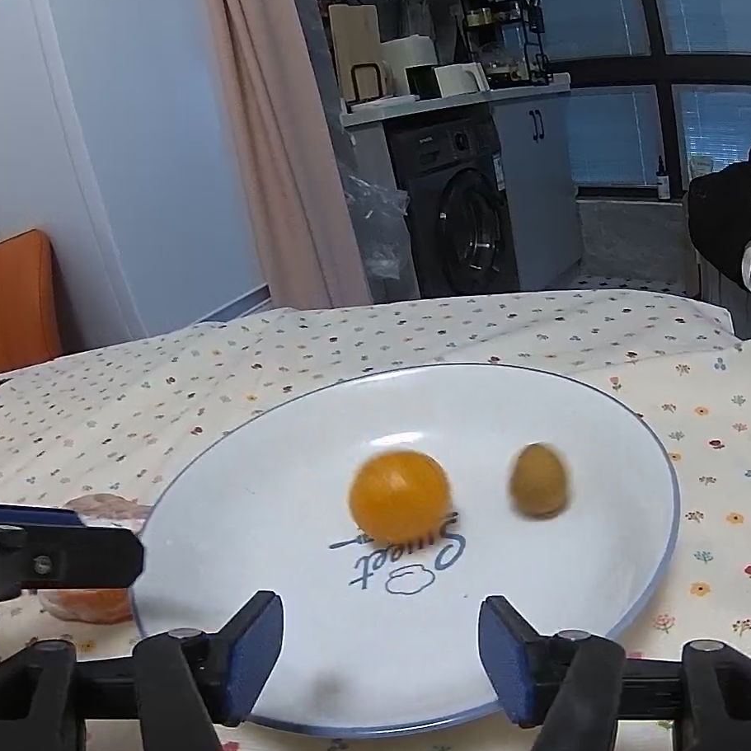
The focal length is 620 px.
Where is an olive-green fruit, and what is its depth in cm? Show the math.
Position in the image: (540, 481)
Edges: (539, 443), (539, 519)
Size in the image = 519 - 443 = 76 px
Real size ~ 3.0 cm
Depth = focal length * real size / size in the image = 620 * 3.0 / 76 = 24.5 cm
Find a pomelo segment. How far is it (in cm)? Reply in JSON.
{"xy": [97, 509], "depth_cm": 29.9}
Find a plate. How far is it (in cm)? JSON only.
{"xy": [213, 542], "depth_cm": 25.4}
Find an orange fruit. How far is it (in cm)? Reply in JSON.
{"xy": [400, 495], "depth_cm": 23.2}
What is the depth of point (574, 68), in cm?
220.7
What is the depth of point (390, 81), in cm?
165.7
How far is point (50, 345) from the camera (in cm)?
104.8
